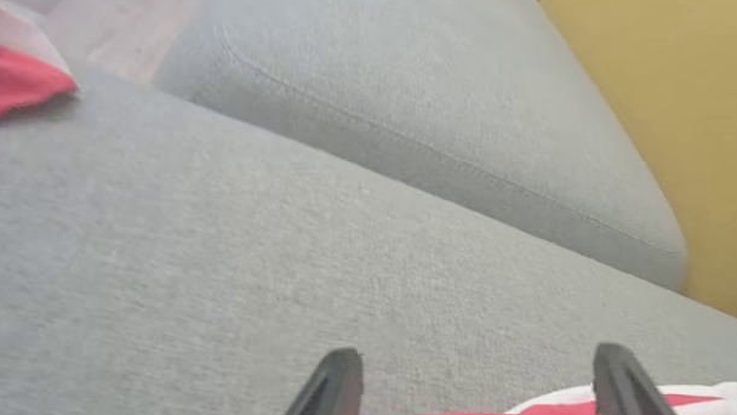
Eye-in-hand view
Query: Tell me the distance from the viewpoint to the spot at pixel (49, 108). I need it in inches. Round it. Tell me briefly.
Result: It's about 11 in away.
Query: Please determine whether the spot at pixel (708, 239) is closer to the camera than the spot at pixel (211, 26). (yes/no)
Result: no
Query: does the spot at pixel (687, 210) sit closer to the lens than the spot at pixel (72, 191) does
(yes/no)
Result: no
